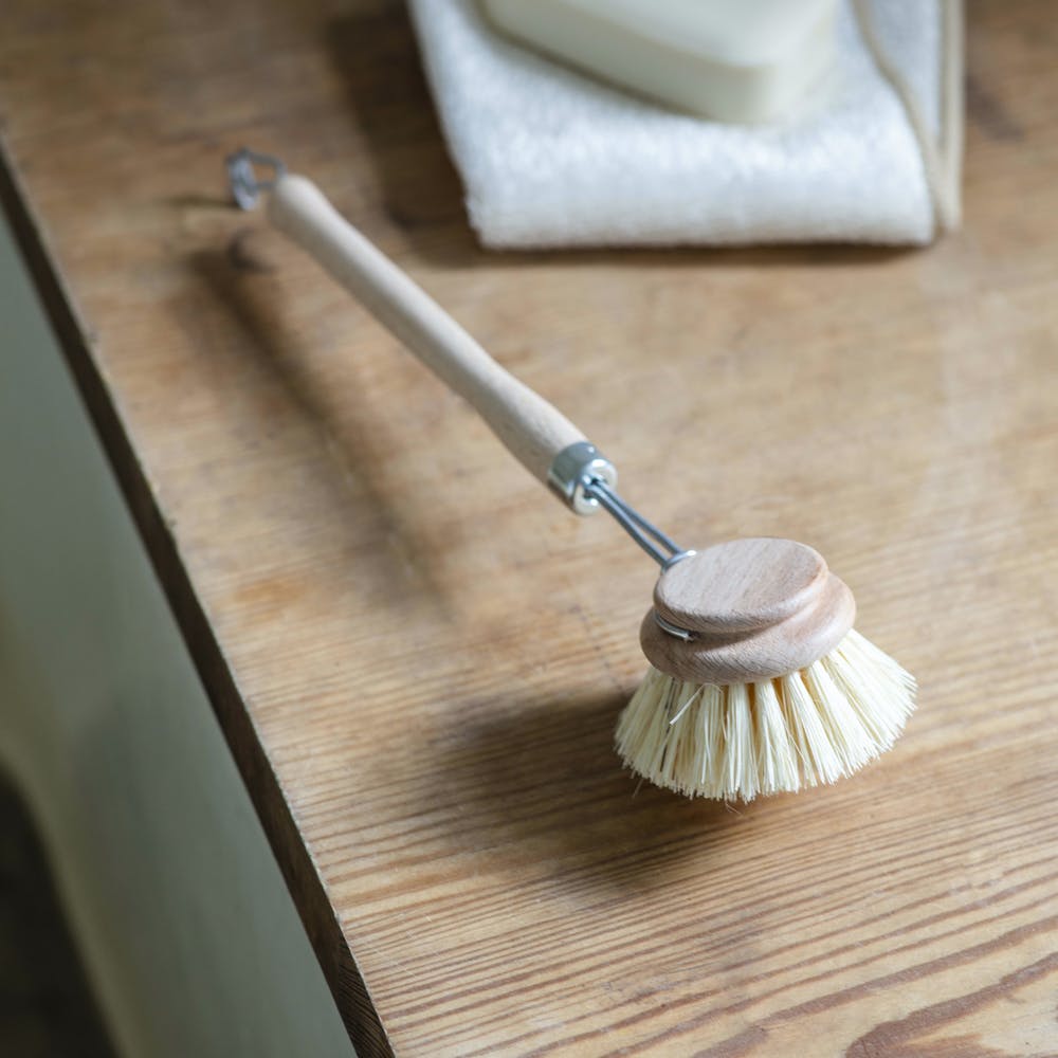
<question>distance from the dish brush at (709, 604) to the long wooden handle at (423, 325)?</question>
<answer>13.6 cm.</answer>
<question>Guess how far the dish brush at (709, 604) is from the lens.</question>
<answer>42.3 cm.</answer>
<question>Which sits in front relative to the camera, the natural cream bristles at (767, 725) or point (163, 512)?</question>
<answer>The natural cream bristles at (767, 725).</answer>
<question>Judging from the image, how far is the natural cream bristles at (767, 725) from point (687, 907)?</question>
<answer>4.4 cm.</answer>
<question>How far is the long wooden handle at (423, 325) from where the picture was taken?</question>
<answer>52.1 cm.</answer>
